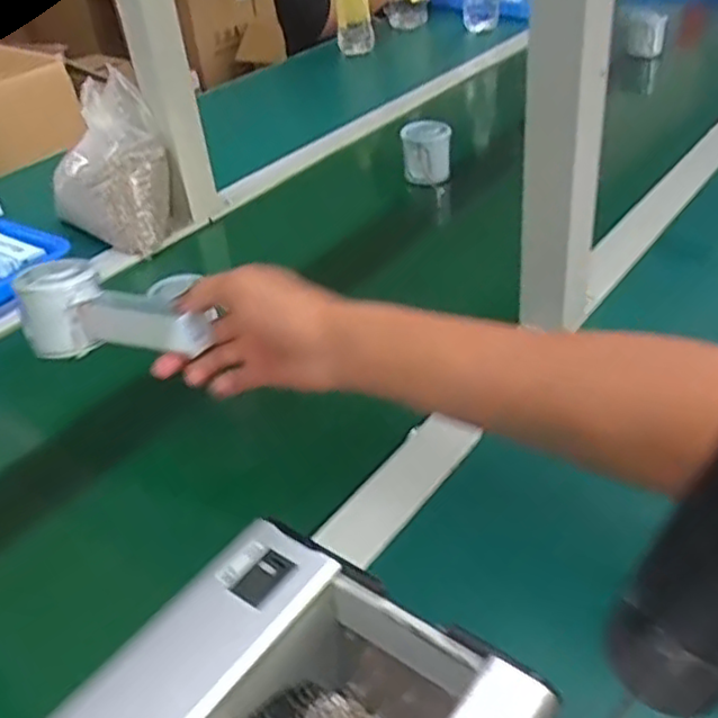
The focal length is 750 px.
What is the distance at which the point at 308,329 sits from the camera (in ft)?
1.459

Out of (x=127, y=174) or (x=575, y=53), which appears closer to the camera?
(x=575, y=53)

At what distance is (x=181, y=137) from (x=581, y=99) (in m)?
0.454

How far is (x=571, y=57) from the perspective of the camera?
18.84 inches

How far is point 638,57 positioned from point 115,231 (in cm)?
89.8

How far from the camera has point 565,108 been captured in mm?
499

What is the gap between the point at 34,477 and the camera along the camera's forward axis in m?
0.545

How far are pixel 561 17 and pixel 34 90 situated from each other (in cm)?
82.4

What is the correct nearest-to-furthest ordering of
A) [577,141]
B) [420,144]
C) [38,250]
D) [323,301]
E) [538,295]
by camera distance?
[323,301] → [577,141] → [538,295] → [38,250] → [420,144]

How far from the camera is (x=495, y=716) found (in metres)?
0.221

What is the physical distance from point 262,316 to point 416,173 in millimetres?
472

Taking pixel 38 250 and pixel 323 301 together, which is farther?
pixel 38 250

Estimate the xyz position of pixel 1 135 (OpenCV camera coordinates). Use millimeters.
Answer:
(-485, -303, 1020)

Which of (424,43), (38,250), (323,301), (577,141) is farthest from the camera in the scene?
(424,43)

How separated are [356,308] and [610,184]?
109.7 cm

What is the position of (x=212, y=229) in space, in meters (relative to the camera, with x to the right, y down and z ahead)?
(-0.170, -0.151, 0.872)

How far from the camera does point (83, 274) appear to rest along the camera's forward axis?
54.0cm

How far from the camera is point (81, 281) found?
21.05 inches

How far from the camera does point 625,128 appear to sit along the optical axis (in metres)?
1.307

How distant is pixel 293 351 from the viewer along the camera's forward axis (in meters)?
0.450

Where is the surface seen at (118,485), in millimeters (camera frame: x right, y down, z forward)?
(-174, 92, 543)

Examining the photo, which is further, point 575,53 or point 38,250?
point 38,250

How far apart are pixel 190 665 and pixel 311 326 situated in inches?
9.30
